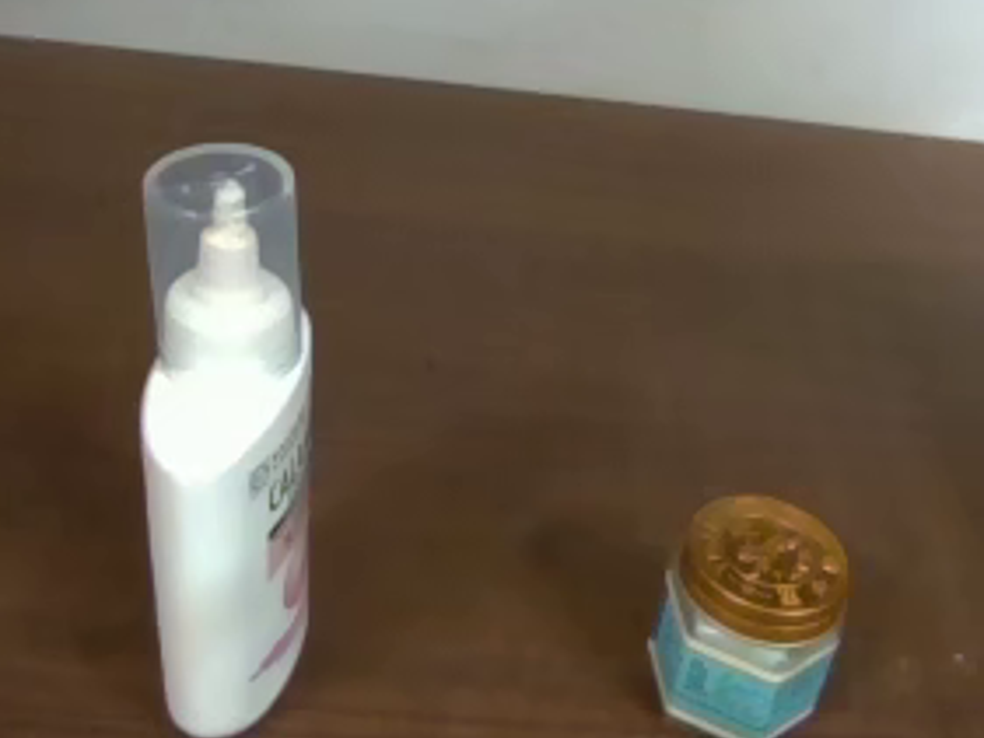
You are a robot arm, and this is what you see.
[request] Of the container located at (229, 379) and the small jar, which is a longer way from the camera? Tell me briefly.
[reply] the small jar
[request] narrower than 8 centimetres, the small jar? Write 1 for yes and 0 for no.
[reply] 1
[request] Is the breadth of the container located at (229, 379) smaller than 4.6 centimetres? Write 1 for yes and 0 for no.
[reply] 1
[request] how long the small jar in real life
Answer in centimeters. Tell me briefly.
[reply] It's 5.9 centimetres long.
